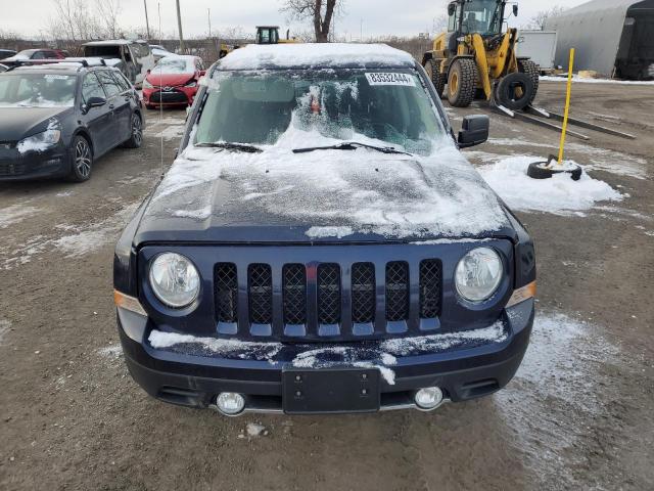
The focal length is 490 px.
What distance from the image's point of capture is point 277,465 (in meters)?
2.33

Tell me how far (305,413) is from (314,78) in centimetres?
234

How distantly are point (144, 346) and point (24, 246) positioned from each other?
3887mm

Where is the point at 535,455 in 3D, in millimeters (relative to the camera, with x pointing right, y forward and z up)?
(1024, 2385, -1029)

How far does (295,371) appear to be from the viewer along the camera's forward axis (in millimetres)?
1937

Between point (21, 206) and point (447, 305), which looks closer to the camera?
point (447, 305)

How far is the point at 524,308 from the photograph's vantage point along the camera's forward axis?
220cm

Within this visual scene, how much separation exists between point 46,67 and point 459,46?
11788mm

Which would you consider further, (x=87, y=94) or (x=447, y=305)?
(x=87, y=94)

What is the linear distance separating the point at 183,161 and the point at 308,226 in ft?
4.32

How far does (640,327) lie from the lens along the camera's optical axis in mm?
3504

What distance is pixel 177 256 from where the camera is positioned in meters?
2.07

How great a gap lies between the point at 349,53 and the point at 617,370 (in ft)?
9.16

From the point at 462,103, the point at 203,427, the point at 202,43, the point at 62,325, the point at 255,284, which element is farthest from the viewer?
the point at 202,43

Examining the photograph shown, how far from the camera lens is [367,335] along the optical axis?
204 cm

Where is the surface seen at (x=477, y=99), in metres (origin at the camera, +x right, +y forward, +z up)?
(5.20, 16.78, 5.02)

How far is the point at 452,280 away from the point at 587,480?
117 centimetres

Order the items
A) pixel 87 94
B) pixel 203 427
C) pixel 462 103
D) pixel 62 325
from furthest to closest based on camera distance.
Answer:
pixel 462 103 → pixel 87 94 → pixel 62 325 → pixel 203 427

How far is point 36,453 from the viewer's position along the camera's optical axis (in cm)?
242

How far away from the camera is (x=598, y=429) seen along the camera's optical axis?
2543 mm

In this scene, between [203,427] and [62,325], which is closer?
[203,427]

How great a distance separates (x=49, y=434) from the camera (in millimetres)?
2545

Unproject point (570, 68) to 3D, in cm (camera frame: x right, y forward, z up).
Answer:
(327, 653, 238)
